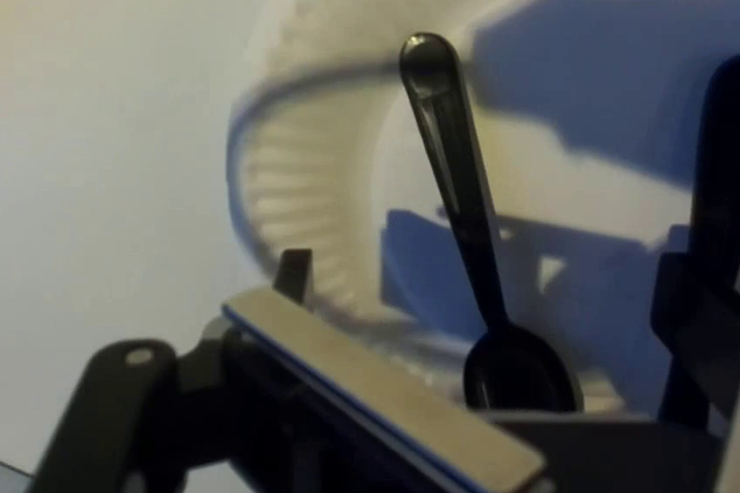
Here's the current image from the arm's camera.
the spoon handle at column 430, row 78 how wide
Roughly 1.4 centimeters.
